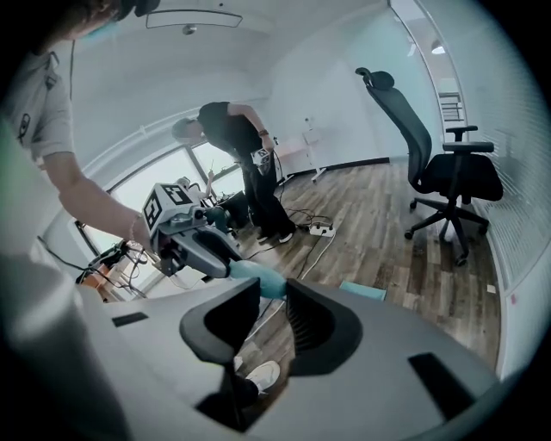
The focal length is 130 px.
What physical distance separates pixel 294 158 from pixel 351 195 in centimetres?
206.3

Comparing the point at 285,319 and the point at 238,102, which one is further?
the point at 238,102

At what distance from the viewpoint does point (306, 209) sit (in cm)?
166.6

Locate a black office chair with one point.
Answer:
[443, 173]

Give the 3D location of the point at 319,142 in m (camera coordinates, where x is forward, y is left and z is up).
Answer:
(2.390, -0.925, 1.551)

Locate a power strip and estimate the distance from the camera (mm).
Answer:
(323, 230), 1137 mm

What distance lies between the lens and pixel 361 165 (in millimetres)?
2123

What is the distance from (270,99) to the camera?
2.354 metres

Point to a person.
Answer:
[245, 164]

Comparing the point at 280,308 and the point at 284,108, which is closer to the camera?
the point at 280,308

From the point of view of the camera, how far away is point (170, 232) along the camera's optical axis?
0.534ft

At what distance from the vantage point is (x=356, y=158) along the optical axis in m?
2.095

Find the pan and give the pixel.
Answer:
(363, 292)

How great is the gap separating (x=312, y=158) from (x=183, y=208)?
106.47 inches

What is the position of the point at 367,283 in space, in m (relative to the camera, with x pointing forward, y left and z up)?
(0.616, -0.538, -0.389)

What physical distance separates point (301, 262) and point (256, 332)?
597 mm

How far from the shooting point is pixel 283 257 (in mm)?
1126

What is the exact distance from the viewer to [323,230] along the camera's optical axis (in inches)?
44.76

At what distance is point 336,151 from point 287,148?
98.5 centimetres

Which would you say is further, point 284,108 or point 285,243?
point 284,108

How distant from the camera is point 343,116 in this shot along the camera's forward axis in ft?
5.786
